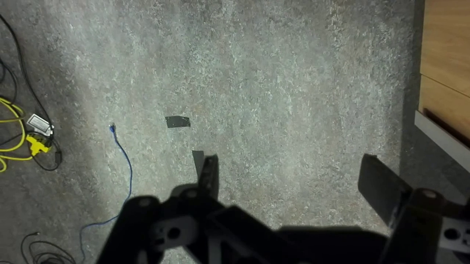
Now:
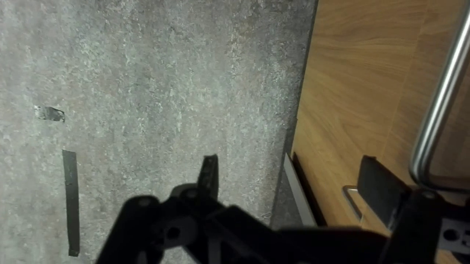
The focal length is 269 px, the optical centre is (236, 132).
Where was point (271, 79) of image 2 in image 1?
[379, 41]
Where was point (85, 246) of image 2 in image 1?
hidden
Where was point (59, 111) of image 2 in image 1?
[185, 118]
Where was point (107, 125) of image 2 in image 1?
[226, 121]
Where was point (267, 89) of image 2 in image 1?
[376, 52]
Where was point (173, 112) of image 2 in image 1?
[282, 97]
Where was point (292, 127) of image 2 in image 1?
[411, 84]
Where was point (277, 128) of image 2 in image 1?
[392, 90]
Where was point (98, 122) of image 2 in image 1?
[218, 120]
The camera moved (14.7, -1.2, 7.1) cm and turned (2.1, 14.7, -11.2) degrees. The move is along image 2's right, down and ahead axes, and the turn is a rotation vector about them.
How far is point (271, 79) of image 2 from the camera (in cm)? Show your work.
Same point in image 1: (379, 41)
Lens distortion: small
With the camera's turn undone = (379, 41) rotated by (-2.1, -14.7, 11.2) degrees = (311, 80)
Shift in x = 311 - 271 = 40 px
Pixels from centre = 311 - 236 = 75 px
Depth = (focal length × move right - pixels from centre × move ahead) / shift = (269 × 14.7 - 75 × 7.1) / 40 = (3954.3 - 532.5) / 40 = 3421.8 / 40 = 85.5 cm
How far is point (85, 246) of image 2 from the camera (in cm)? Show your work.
Same point in image 1: hidden, so can't triangulate
Estimated depth ≈ 113.8 cm
